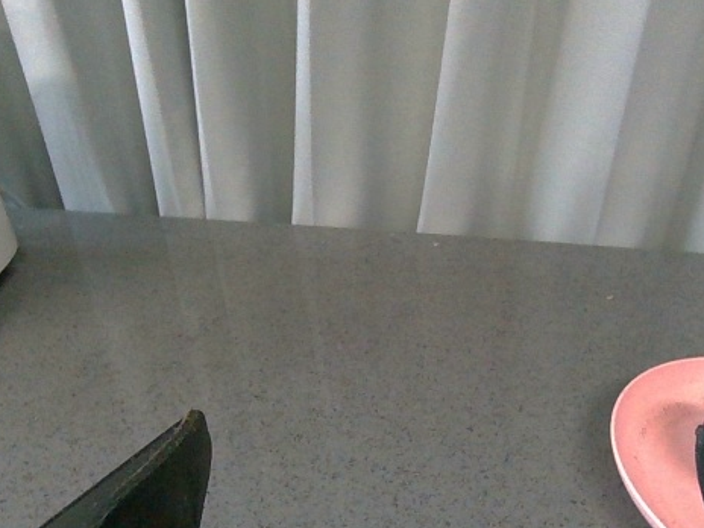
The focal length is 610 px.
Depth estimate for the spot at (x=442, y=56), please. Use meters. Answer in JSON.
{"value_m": 0.644}
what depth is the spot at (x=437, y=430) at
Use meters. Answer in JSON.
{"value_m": 0.436}
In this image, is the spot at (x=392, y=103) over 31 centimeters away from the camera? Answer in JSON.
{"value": true}
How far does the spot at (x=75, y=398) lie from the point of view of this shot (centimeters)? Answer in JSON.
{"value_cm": 48.8}
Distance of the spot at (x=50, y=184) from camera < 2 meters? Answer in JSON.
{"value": true}
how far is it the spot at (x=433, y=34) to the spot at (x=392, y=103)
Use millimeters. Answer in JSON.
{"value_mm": 85}
